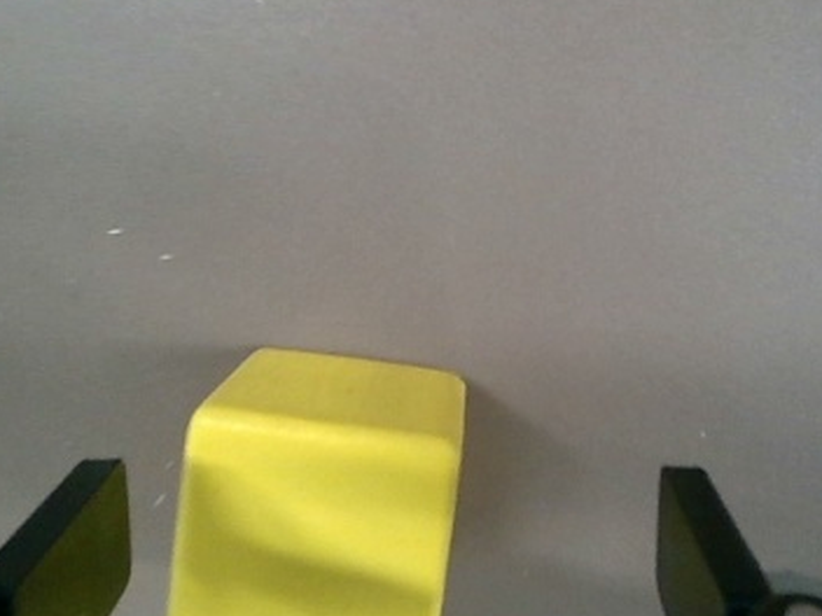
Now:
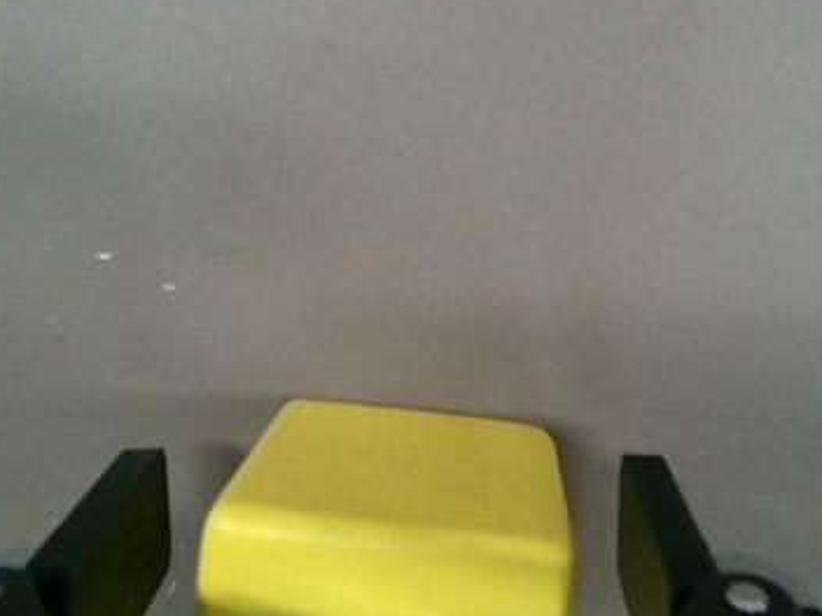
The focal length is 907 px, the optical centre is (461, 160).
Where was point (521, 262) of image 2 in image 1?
[443, 243]
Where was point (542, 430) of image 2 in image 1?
[457, 376]
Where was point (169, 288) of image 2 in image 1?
[165, 257]
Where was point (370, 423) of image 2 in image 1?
[320, 365]
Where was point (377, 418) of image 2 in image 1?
[326, 363]
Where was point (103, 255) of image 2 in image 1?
[114, 231]
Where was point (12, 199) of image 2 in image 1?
[43, 184]
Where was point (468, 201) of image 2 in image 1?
[402, 194]
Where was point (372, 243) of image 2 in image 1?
[326, 225]
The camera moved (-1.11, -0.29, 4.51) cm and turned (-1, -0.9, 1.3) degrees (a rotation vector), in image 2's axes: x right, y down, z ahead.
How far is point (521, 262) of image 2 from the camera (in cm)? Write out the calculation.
In image 1: (443, 243)
Lens distortion: small
With the camera's turn undone = (443, 243) rotated by (1, 0.9, -1.3) degrees = (459, 227)
Shift in x = 459 - 521 = -62 px
Pixels from centre = 459 - 461 = -2 px
Depth = (focal length · move right - pixels from centre · move ahead) / shift = (907 · (-1.11) - (-2) · 4.51) / (-62) = (-1006.77 - (-9.02)) / (-62) = -997.75 / (-62) = 16.1 cm
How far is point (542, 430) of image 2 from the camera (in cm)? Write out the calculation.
In image 1: (457, 376)
Lens distortion: small
With the camera's turn undone = (457, 376) rotated by (1, 0.9, -1.3) degrees = (476, 359)
Shift in y = 359 - 430 = -71 px
Pixels from centre = 359 - 160 = 199 px
Depth = (focal length · move down - pixels from centre · move ahead) / shift = (907 · (-0.29) - 199 · 4.51) / (-71) = (-263.03 - 897.49) / (-71) = -1160.52 / (-71) = 16.3 cm
